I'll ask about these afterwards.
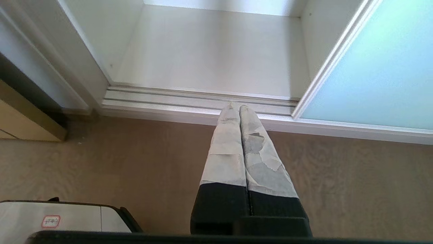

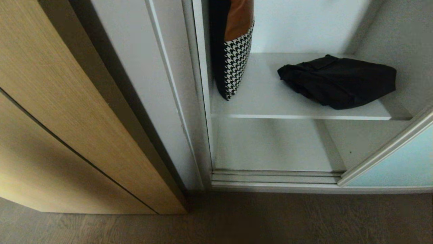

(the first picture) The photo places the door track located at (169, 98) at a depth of 32.0 inches.
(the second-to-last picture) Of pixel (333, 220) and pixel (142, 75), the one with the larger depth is pixel (142, 75).
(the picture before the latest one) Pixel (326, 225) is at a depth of 27.6 inches.
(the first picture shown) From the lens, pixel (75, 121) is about 32.9 inches away.
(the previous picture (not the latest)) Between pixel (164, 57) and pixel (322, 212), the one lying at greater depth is pixel (164, 57).
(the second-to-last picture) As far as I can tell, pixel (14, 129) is 27.7 inches from the camera.
